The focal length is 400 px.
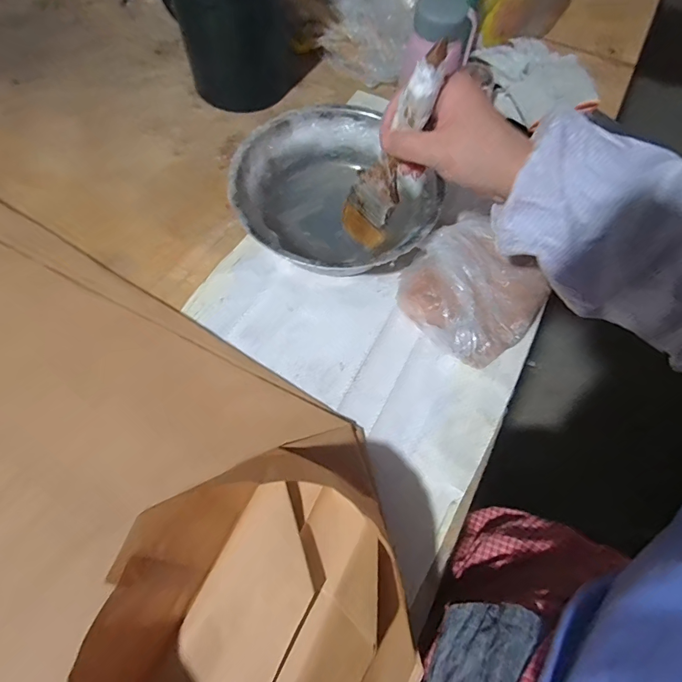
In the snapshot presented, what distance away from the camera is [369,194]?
0.363 meters

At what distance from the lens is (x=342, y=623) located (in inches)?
11.58

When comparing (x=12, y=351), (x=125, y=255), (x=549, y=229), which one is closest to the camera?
(x=549, y=229)

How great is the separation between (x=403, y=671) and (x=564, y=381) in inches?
41.39

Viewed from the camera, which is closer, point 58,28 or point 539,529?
point 539,529

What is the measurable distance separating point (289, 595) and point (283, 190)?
425mm

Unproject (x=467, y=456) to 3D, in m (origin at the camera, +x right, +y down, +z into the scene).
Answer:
(0.125, 0.114, 0.393)

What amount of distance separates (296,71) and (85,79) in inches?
12.55

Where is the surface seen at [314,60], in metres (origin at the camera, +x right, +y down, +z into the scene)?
(-0.042, -0.442, 0.628)

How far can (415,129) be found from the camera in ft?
0.993

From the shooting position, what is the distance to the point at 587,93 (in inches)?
20.97

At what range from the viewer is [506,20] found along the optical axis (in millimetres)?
628

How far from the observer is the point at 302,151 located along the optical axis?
50.0cm

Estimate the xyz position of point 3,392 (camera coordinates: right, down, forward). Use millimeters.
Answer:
(-343, 52, 405)

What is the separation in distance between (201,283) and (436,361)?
0.281 m

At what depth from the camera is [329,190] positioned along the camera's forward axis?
1.642 feet

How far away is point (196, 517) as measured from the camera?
0.310m

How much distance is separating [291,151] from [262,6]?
0.197 meters

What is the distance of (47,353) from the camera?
422mm

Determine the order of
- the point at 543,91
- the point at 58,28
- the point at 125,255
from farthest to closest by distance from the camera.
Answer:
the point at 58,28 → the point at 543,91 → the point at 125,255

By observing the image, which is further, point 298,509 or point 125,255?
point 125,255

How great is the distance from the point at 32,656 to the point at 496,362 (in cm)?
51.2
